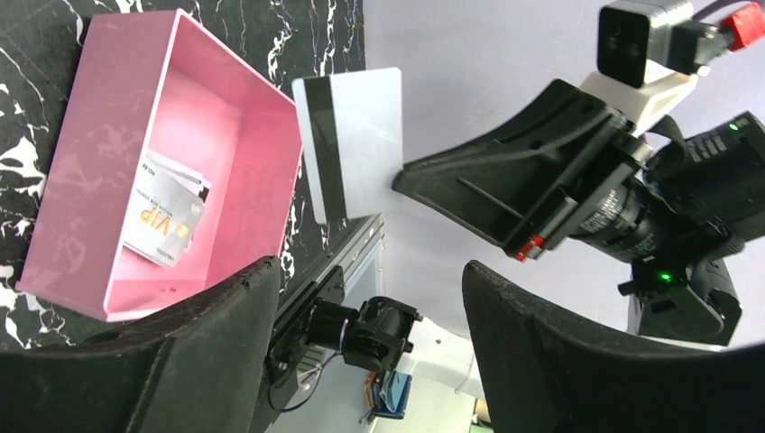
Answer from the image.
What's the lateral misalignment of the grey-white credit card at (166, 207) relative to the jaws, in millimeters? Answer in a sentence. Seen from the wrist camera, the grey-white credit card at (166, 207) is offset from the fingertips by 150 millimeters left.
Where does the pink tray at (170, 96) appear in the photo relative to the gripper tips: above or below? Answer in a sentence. In the photo, the pink tray at (170, 96) is above the gripper tips.
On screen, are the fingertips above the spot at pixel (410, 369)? Yes.
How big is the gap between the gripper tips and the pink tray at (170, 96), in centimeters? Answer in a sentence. The pink tray at (170, 96) is located 23.3 centimeters from the end effector's fingertips.
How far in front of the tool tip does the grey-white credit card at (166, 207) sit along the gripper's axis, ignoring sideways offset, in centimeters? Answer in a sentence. The grey-white credit card at (166, 207) lies ahead of the gripper tips, along the gripper axis, by 10.6 centimeters.
